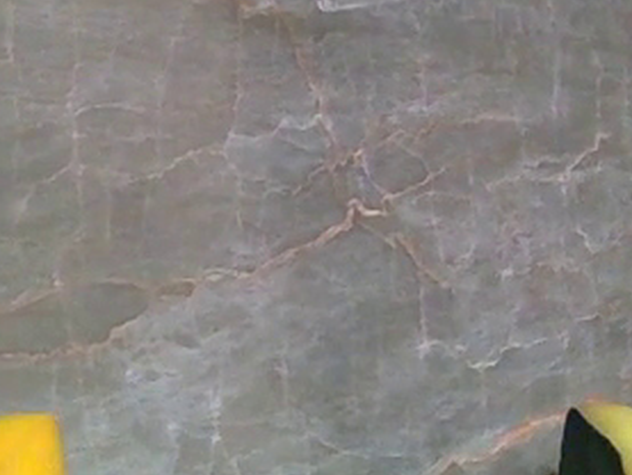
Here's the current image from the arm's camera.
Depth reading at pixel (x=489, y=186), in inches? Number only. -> 11.7
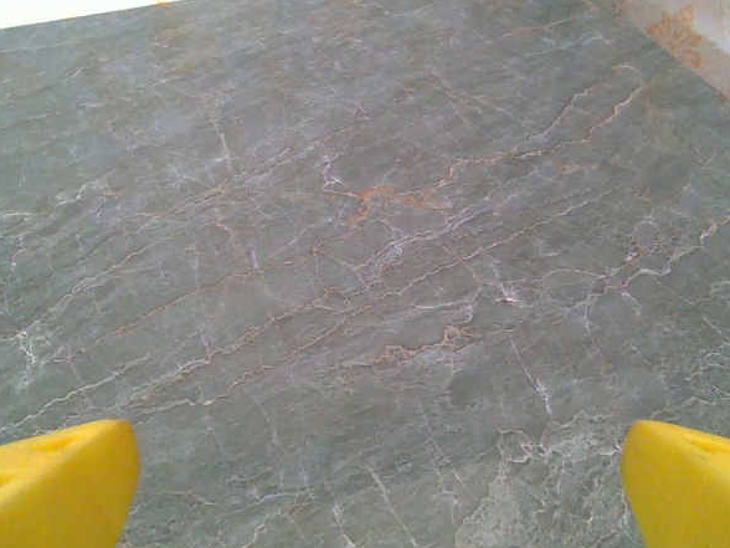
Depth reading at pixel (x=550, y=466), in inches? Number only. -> 5.9
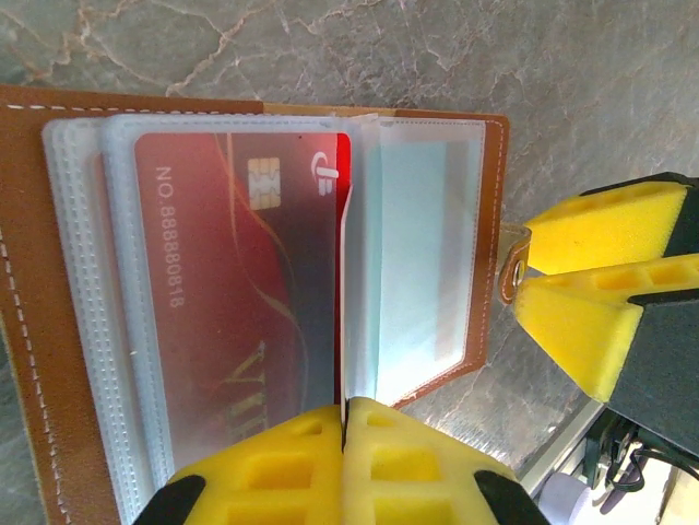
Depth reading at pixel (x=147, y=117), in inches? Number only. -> 2.9
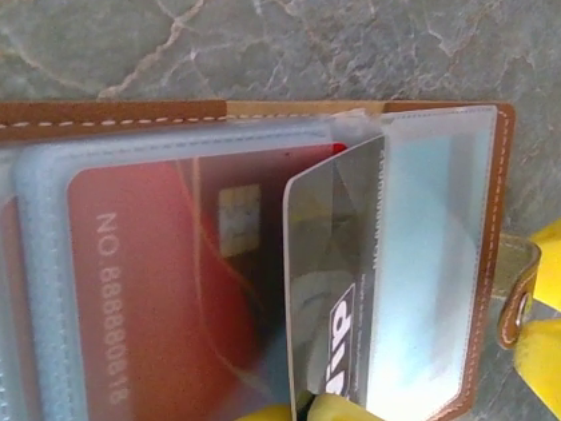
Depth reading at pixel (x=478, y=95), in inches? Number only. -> 6.0
